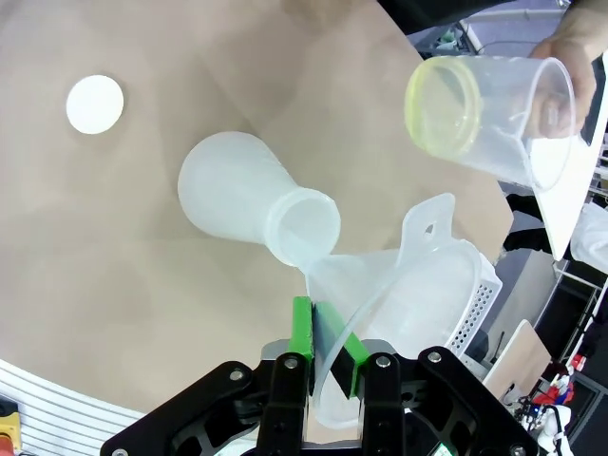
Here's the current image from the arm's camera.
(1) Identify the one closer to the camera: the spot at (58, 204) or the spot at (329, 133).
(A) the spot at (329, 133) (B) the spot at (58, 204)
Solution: B
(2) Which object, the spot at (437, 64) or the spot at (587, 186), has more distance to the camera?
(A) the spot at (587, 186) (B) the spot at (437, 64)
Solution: A
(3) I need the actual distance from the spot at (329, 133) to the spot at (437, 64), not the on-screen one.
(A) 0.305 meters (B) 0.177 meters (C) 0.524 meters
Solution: B
